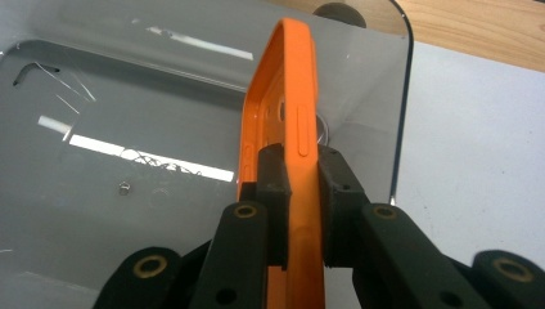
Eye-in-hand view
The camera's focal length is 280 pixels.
Compute the depth of pixel 444,189 in camera coordinates. Report lengths in centimetres.
=> 18.2
Estimate the distance that separates pixel 171,173 and pixel 102,228. Report lengths in centimetres.
=> 4.9
Say whether pixel 303,129 sits closer to the lens than pixel 102,228 does.
=> Yes.
Based on this photo, what's the distance between pixel 303,129 and pixel 46,61, in centimetres?
=> 19.8
How far does pixel 28,97 lie from the point of view of this shot, in centimetres?
=> 17.9
From this vantage point, how far off is pixel 171,173, in centimetres?
=> 17.3
Give the depth of pixel 46,61 relative to the camera. Report lengths in centimetres.
=> 18.8
